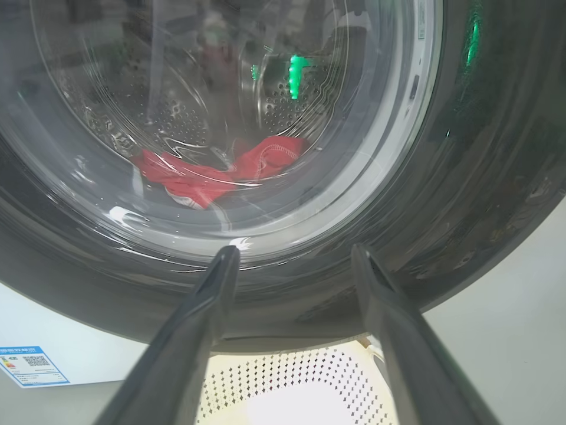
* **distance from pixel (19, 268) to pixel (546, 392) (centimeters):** 86
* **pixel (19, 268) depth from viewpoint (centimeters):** 26
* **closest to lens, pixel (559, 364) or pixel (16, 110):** pixel (16, 110)
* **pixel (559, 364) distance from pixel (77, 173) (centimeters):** 93
